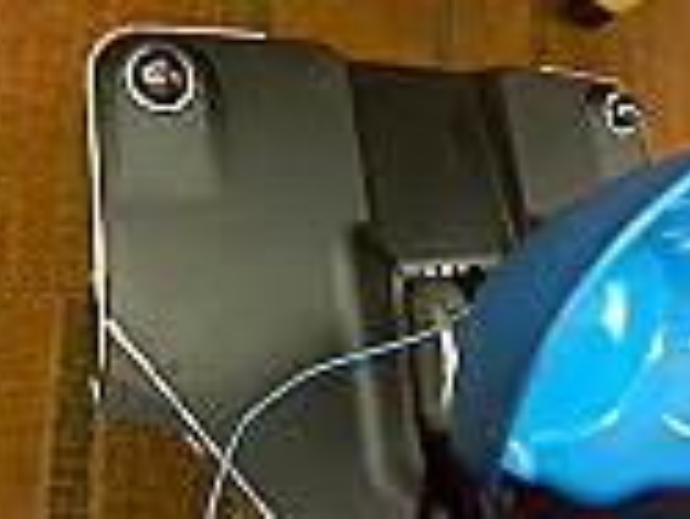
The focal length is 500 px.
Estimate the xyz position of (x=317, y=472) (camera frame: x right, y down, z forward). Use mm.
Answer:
(-21, 166, 392)

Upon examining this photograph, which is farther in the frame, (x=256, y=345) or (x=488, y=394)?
(x=256, y=345)

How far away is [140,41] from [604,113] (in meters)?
0.524

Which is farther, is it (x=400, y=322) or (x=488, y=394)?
(x=400, y=322)

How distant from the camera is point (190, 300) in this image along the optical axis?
39.9cm

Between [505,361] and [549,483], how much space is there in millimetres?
71

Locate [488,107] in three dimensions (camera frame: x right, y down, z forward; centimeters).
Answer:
(16.7, -17.6, 57.2)

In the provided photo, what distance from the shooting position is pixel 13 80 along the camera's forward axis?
0.647m

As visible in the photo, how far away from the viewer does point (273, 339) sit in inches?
15.95

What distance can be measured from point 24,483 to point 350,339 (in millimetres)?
505

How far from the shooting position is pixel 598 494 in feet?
0.526

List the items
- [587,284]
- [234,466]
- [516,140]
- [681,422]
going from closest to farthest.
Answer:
[587,284] → [681,422] → [234,466] → [516,140]

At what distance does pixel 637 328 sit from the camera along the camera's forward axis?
17.1 cm

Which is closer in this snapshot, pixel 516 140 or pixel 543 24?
pixel 516 140

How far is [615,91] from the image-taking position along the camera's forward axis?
61.1cm

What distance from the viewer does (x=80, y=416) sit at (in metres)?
0.658

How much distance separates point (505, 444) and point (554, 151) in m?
0.535

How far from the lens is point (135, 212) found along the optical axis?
40.1cm

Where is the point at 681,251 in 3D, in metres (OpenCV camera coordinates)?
(0.109, -0.003, 0.155)

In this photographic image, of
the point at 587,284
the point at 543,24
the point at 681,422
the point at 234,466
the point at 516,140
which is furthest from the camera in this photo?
the point at 543,24

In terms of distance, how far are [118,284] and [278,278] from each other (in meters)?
0.119

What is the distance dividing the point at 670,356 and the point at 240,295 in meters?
0.310

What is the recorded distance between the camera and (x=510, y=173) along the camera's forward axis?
55.3cm
